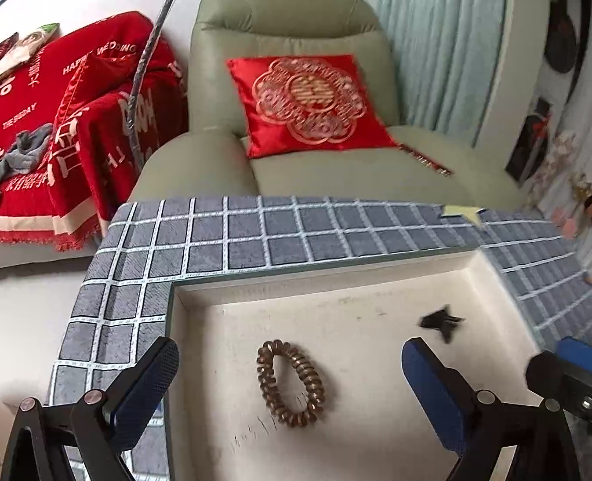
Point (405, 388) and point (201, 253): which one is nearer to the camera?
Closer: point (405, 388)
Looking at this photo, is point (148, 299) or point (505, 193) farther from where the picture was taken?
It's point (505, 193).
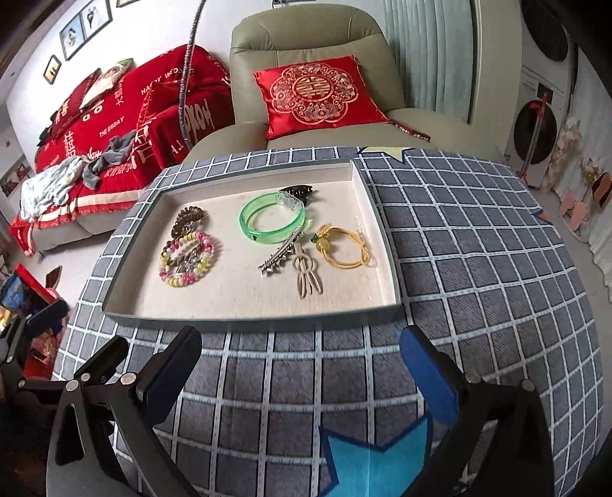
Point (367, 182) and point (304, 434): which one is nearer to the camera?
Closer: point (304, 434)
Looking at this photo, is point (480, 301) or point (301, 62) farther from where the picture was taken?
It's point (301, 62).
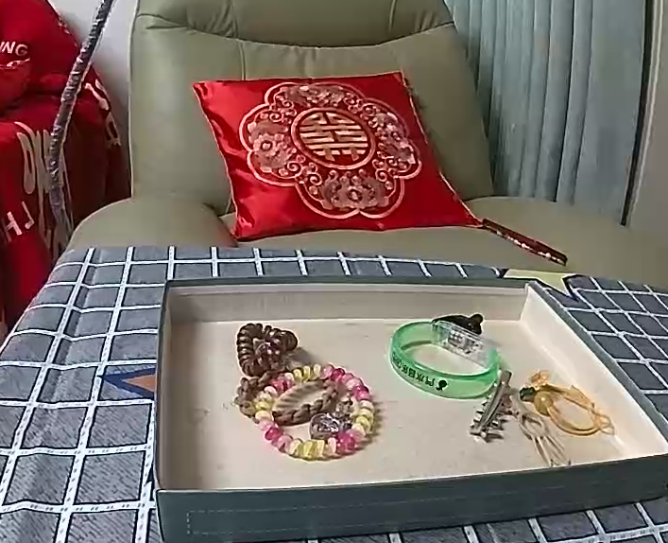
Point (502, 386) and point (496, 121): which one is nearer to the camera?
Closer: point (502, 386)
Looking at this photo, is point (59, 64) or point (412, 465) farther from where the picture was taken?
It's point (59, 64).
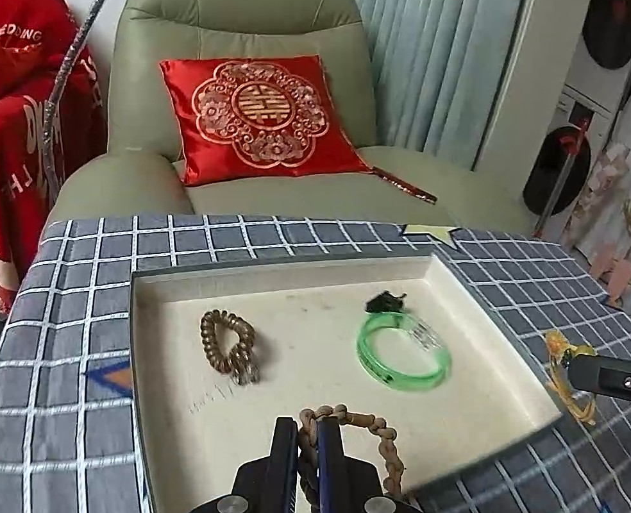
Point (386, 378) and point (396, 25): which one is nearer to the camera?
Closer: point (386, 378)
